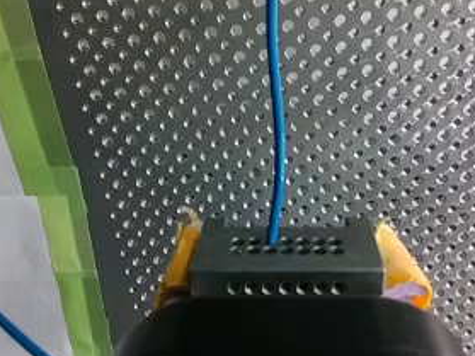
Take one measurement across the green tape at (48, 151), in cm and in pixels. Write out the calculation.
True span ≈ 4.7 cm
Edges: (16, 161), (67, 146)
Span in the image = √((67 - 16)² + (161 - 146)²) = 53 px
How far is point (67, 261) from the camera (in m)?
0.481
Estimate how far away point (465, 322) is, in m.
0.507
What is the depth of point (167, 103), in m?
0.418
